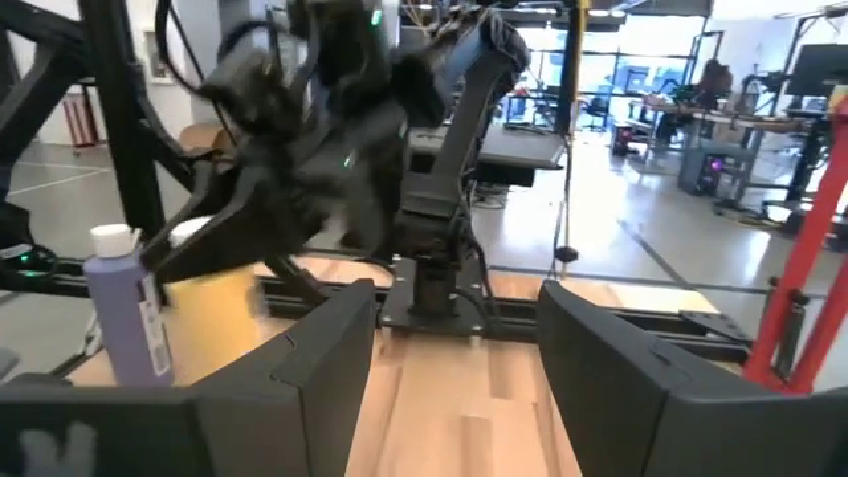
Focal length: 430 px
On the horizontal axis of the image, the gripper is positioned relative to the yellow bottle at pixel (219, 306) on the right.
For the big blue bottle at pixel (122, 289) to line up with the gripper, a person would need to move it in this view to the right.
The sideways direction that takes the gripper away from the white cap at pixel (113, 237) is right.
